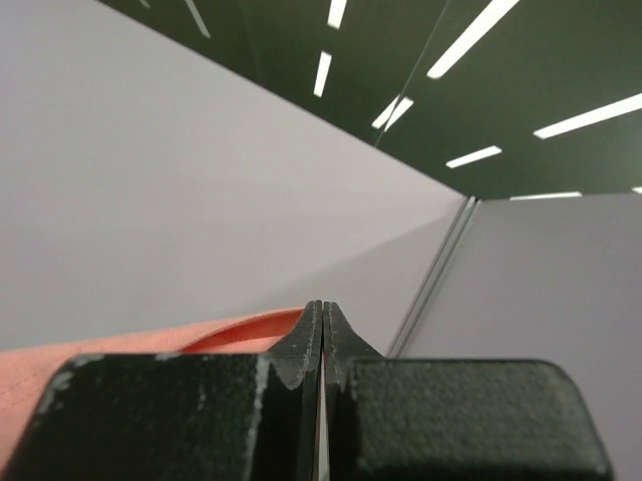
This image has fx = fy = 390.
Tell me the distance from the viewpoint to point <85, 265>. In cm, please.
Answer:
Approximately 86.1 cm.
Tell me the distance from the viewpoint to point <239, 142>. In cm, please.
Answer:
Approximately 82.7 cm.
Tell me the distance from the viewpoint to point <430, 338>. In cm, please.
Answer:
Approximately 91.4 cm.
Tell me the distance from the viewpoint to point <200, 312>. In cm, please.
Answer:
Approximately 91.2 cm.
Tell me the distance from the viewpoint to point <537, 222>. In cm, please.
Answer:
Approximately 79.7 cm.
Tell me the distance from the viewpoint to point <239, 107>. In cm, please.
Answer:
Approximately 80.9 cm.
